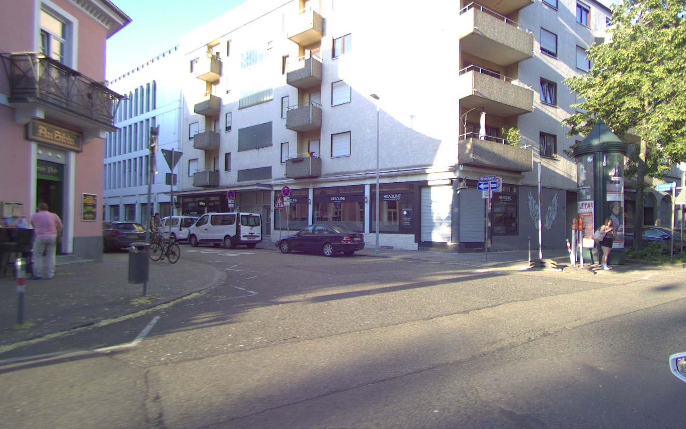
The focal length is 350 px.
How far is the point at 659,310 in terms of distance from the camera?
6.00 meters

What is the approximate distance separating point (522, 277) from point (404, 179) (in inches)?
374

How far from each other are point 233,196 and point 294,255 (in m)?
10.6

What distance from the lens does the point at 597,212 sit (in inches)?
510

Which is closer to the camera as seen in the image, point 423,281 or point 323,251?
point 423,281

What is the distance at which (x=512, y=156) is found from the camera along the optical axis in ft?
57.6

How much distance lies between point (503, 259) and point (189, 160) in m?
26.4

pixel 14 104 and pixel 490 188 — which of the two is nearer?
pixel 14 104

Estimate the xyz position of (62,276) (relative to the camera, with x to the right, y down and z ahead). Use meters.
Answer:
(-7.03, 1.41, 8.74)

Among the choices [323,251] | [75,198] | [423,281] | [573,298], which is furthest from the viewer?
[323,251]

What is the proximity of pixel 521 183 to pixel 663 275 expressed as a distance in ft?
31.9

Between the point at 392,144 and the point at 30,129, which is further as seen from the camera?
the point at 392,144

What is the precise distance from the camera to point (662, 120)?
14462 millimetres

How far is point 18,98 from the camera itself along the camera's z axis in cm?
894

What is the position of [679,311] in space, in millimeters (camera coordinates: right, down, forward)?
(5664, 1543, 5967)

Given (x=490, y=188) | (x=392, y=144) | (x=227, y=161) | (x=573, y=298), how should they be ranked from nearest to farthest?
(x=573, y=298)
(x=490, y=188)
(x=392, y=144)
(x=227, y=161)

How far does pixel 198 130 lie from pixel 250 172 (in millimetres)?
6342

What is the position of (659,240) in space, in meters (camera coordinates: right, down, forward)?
(13.78, 1.00, 15.47)

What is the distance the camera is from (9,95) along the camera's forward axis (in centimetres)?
906

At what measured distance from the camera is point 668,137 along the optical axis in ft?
49.6

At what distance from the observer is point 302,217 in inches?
1030

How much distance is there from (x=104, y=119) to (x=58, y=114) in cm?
145

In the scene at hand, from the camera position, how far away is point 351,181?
2020 centimetres
